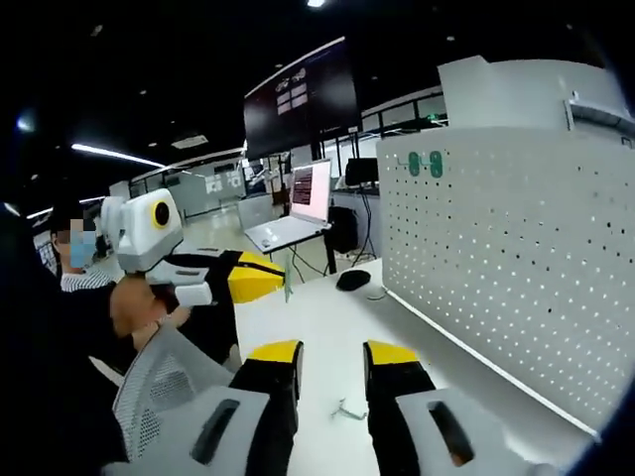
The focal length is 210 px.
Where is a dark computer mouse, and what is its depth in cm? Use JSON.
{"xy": [351, 280], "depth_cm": 58.3}
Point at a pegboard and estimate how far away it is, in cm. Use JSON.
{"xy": [490, 245], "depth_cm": 23.4}
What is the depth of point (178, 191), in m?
4.518
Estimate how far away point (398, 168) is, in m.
0.378
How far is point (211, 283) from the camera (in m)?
0.150
